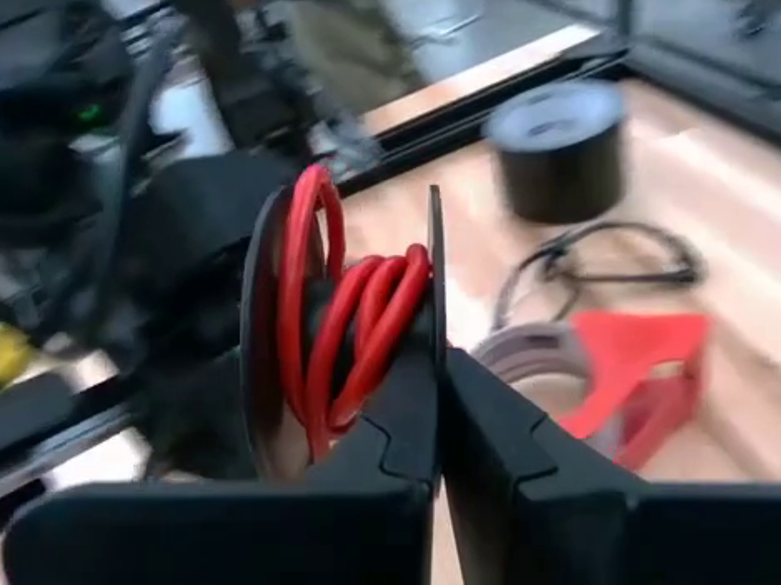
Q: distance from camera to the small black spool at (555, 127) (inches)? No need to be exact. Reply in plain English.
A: The estimated depth of the small black spool at (555, 127) from the camera is 16 in.
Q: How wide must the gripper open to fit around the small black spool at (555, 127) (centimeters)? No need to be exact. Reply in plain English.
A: The small black spool at (555, 127) has a width of 9 cm.
